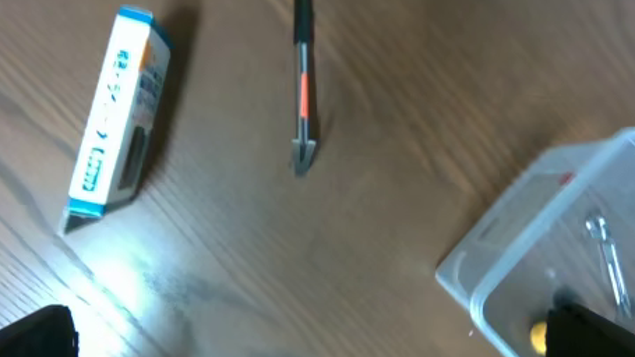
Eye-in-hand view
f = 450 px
Query: When you look at this photo, can you tell me which of the two, the container at (510,216) or the small blue-and-white box at (120,117), is positioned farther away from the camera that took it?
Result: The container is more distant.
Query: Is it the case that the point at (138,163) is closer to the camera than the point at (466,340)?
Result: yep
Query: How far from the small blue-and-white box at (120,117) is the point at (466,340)?
Result: Around 33.8 centimetres.
Query: How far off is the point at (38,260) from whoever took this picture?
Result: I'd estimate 35.3 centimetres.
Query: Measure the point at (138,163) to the container at (510,216), straight line.
Result: approx 28.6 centimetres
Query: Could you estimate how far the point at (182,343) is from the camera?
Result: Depth: 37.0 centimetres.
Query: Taking 50 centimetres as the threshold, is the point at (260,124) beyond it from the camera?
Result: nope
